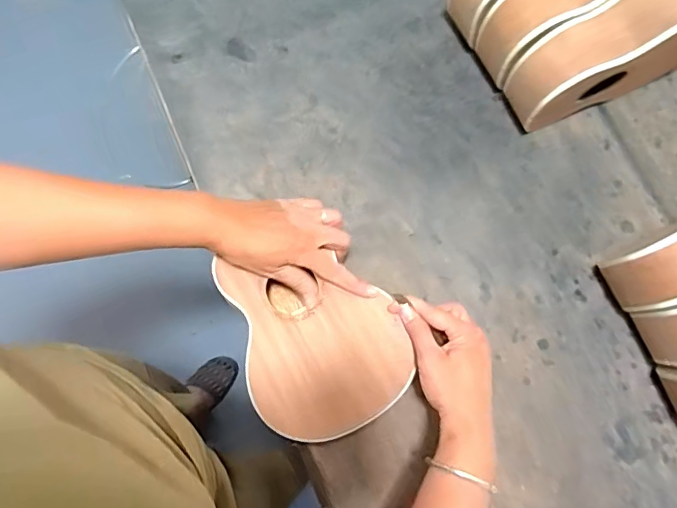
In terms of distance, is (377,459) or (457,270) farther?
(457,270)

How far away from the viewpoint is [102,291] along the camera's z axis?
1184 mm

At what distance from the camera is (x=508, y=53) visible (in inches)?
21.34

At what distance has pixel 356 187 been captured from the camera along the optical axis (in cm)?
60.8

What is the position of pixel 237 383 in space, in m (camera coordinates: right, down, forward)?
(-0.273, 0.351, 1.289)

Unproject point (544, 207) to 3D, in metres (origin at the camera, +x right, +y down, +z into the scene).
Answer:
(0.256, -0.058, 0.611)

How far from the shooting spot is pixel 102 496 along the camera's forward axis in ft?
0.74

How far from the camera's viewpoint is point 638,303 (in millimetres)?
512

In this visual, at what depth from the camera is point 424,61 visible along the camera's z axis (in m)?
0.65

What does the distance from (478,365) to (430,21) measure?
1.549 ft

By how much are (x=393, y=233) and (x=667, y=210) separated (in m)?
0.34

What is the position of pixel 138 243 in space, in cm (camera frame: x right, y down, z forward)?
(-18.0, -0.9, 42.4)

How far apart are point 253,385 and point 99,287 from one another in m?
0.88

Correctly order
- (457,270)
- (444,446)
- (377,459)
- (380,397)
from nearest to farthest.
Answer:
1. (444,446)
2. (380,397)
3. (377,459)
4. (457,270)

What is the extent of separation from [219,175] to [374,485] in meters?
0.40

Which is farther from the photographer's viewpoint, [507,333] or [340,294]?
[507,333]

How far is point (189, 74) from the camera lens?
2.026 ft

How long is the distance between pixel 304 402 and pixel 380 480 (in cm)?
13.9

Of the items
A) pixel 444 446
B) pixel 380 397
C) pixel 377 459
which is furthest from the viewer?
pixel 377 459

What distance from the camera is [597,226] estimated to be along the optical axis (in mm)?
608

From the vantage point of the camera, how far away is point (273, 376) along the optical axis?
1.580 feet

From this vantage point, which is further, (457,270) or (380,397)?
(457,270)

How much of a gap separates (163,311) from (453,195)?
895 millimetres
